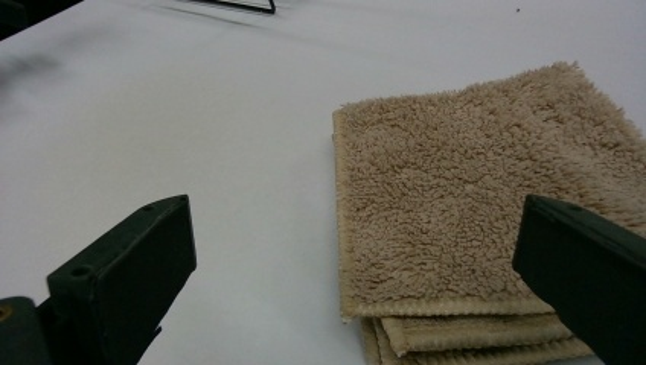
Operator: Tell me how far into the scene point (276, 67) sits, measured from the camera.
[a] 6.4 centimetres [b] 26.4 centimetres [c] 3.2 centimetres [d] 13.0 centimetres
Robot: b
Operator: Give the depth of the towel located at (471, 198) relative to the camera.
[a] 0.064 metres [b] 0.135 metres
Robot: b
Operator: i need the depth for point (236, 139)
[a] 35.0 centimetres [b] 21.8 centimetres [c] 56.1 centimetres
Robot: b
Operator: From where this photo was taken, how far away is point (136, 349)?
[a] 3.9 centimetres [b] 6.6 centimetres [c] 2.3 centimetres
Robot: b
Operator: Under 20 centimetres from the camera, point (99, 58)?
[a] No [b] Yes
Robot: a
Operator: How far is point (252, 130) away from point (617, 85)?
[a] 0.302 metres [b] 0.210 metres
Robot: b
